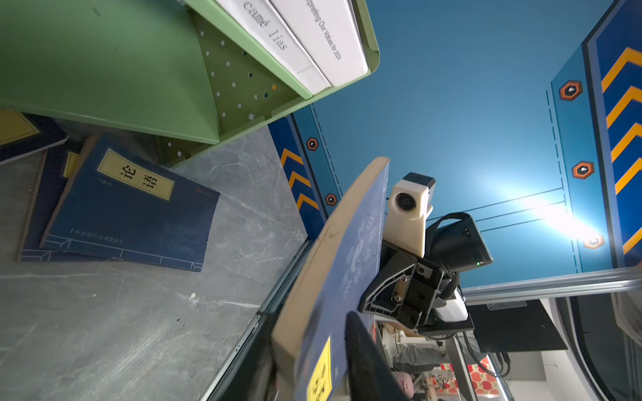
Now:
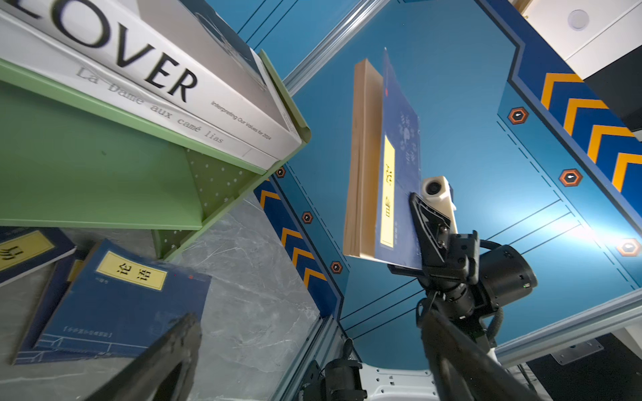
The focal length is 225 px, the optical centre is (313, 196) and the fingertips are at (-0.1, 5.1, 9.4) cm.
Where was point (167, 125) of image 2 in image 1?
[227, 6]
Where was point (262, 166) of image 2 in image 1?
[310, 89]
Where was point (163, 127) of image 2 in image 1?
[221, 8]
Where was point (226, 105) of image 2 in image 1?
[316, 0]
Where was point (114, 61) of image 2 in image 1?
out of view
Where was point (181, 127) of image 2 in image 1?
[245, 14]
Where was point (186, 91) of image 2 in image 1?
out of view
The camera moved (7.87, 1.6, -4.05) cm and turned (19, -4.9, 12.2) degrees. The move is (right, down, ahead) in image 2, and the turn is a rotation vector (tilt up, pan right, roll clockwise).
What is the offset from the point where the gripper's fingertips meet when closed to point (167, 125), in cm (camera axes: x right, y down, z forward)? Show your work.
In image 1: (227, 6)
Lens distortion: small
Corrected for the turn = (227, 6) rotated by (-19, 4.9, -12.2) degrees = (237, 127)
Shift in x = 237 - 167 = 70 px
Pixels from centre = 237 - 313 = -76 px
Depth = (focal length * move right - pixels from centre * move ahead) / shift = (225 * 7.87 - (-76) * (-4.05)) / 70 = (1770.75 - 307.8) / 70 = 1462.95 / 70 = 20.9 cm
Right of the camera ≈ -13.5 cm
Down from the camera ≈ -6.1 cm
Offset = (right, down, depth) - fingertips = (-13.5, -6.1, 20.9) - (-0.1, 5.1, 9.4) = (-13.4, -11.2, 11.5) cm
If I closed now, would that point be between the fingertips? no
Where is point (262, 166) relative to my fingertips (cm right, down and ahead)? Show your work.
In image 1: (310, 89)
Lens distortion: small
Corrected for the turn = (310, 89) rotated by (-19, 4.9, -12.2) degrees = (316, 171)
Shift in x = 316 - 262 = 54 px
Pixels from centre = 316 - 313 = 3 px
Depth = (focal length * move right - pixels from centre * move ahead) / shift = (225 * 7.87 - 3 * (-4.05)) / 54 = (1770.75 - (-12.15)) / 54 = 1782.9 / 54 = 33.0 cm
Right of the camera ≈ -7.4 cm
Down from the camera ≈ -4.1 cm
Offset = (right, down, depth) - fingertips = (-7.4, -4.1, 33.0) - (-0.1, 5.1, 9.4) = (-7.3, -9.2, 23.6) cm
If I closed now, would that point be between the fingertips? no
